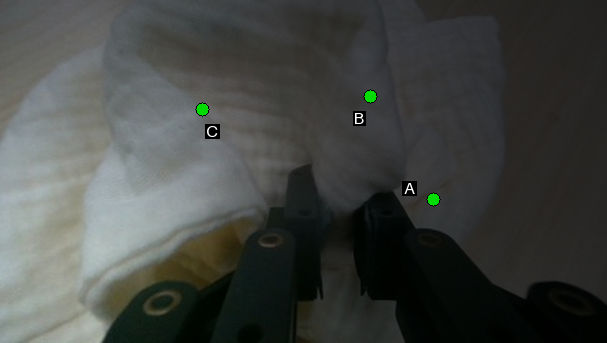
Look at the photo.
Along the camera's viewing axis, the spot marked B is 88 mm out.
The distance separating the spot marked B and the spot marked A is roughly 41 mm.
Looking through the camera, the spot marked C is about 106 mm away.
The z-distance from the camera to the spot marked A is 101 mm.
